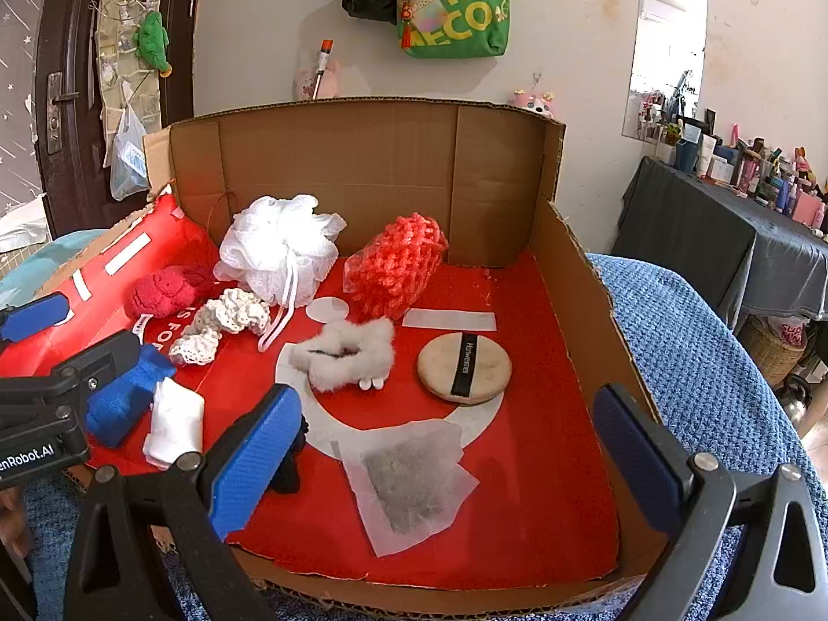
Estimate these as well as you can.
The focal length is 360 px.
<question>If a point cloud filter discards everything nearer than a cutoff distance, which of the sachet at (410,479) or the round powder puff could survive while the other is cut?</question>
<answer>the round powder puff</answer>
<question>If a gradient fades the image to black at its top edge, which of the sachet at (410,479) or the round powder puff would be dimmed more?</question>
<answer>the round powder puff</answer>
<question>After rotating the image a quarter turn to the right, would the sachet at (410,479) sit above or below the red knit ball?</question>
<answer>below</answer>
<question>Seen from the camera, does reaching the sachet at (410,479) from its left put the hand between the cream crochet scrunchie and the sachet at (410,479)?</question>
<answer>yes</answer>
<question>Suppose each object is pasted where the other one was. Is the crumpled white tissue now to the right or left of the round powder puff?</question>
<answer>right</answer>
<question>Which half of the picture would contain the cream crochet scrunchie, right or left, after a flip that keeps the top and bottom edges where they are?</question>
<answer>right</answer>
